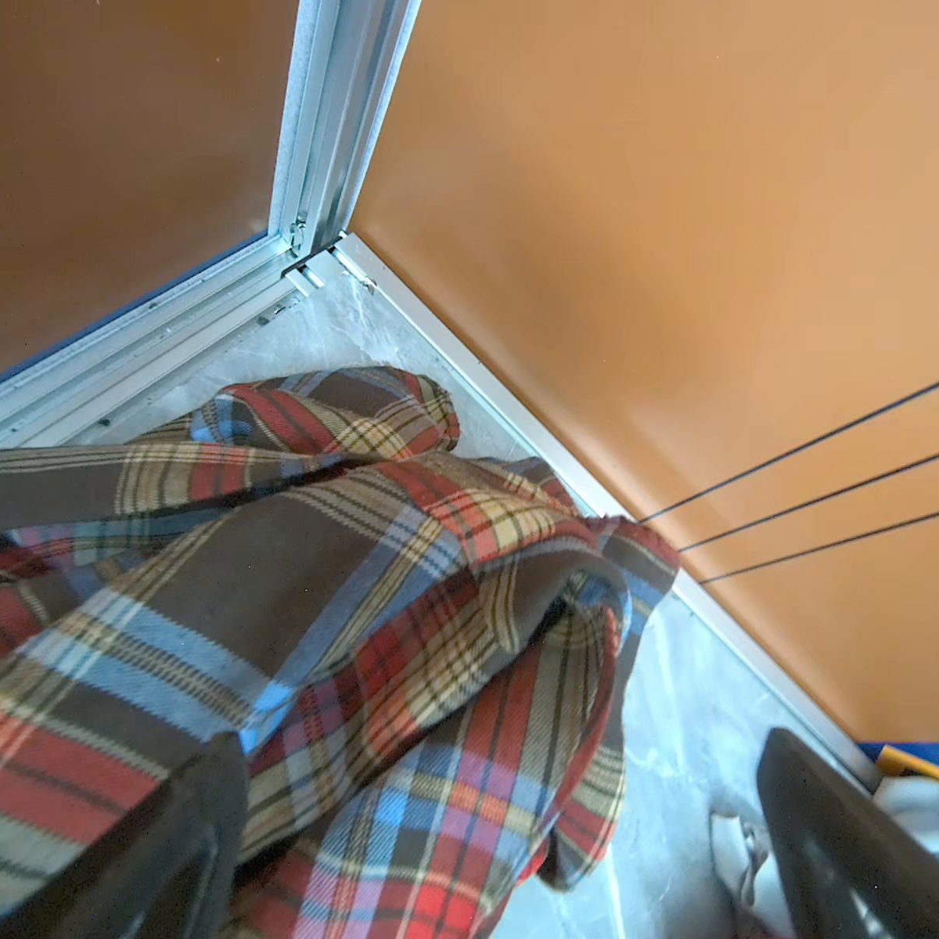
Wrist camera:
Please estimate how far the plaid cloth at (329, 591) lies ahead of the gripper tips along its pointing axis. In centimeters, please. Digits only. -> 6
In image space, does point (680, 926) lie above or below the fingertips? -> below
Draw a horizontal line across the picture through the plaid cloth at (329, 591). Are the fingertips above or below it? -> below
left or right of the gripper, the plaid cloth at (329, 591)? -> left
